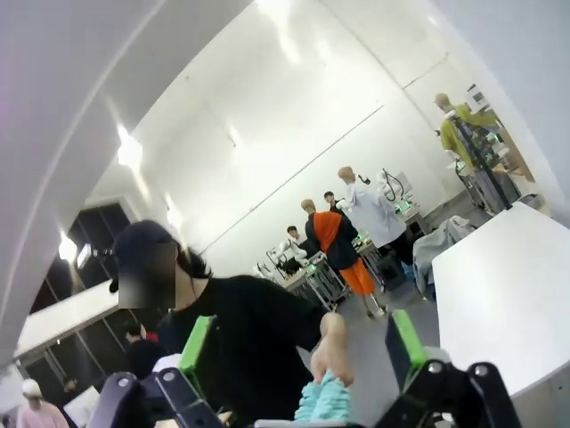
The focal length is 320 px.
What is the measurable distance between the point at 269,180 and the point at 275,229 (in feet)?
2.682

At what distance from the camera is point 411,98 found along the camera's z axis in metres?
4.700

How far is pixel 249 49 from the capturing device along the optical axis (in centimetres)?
483.7

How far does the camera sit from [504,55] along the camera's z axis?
3.048 feet

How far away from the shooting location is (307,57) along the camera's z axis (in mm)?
4761

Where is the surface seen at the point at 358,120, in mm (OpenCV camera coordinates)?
(1254, -1634, 4865)

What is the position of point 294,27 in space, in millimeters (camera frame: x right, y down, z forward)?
(248, -3215, 4647)

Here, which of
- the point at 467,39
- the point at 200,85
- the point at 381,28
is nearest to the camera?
the point at 467,39

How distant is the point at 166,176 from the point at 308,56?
10.503ft

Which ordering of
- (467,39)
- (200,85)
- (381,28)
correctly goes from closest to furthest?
(467,39)
(381,28)
(200,85)

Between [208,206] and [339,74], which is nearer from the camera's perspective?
[339,74]

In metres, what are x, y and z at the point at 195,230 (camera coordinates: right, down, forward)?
(-1.485, 0.110, 5.641)

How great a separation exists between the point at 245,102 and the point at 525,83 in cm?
467.2

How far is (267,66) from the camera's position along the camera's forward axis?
16.021 feet

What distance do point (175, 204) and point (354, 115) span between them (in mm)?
3432

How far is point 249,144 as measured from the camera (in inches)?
206.19

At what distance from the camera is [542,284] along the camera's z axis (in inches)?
29.05

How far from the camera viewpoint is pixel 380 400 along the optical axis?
248.3 cm

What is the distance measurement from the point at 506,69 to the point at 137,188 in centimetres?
592.5

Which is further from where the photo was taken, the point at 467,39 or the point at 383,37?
the point at 383,37

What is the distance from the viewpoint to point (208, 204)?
5.527 m

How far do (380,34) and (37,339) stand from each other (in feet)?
26.039

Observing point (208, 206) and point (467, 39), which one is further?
point (208, 206)
